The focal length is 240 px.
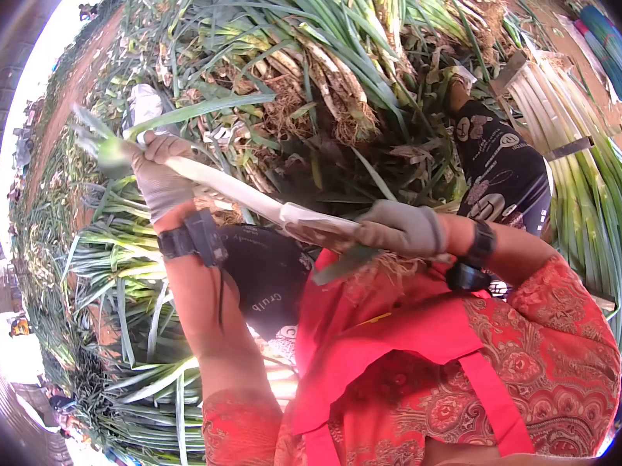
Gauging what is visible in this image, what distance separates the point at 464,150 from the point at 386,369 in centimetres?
56.2

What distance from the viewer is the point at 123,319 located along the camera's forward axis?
0.60 m

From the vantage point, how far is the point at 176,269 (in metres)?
0.27

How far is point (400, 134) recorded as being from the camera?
23.05 inches

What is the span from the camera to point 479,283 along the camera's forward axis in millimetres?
249

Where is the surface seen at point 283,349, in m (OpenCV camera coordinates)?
(-0.048, 0.204, 0.380)

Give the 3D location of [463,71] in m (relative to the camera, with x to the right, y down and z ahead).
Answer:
(0.514, -0.547, 0.545)

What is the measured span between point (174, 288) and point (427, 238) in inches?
12.62

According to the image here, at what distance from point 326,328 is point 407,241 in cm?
21.4

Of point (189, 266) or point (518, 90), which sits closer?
point (189, 266)

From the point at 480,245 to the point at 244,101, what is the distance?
551 mm

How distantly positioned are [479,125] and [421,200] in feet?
0.83

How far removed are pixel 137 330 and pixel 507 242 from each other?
3.719 ft

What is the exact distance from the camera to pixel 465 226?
24.9cm

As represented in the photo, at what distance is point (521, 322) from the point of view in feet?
0.54

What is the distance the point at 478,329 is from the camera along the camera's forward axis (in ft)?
0.64

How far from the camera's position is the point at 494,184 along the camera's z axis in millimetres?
344

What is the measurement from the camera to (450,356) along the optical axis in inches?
6.70

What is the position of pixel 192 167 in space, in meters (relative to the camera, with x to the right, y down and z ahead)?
(-0.146, -0.081, 0.262)
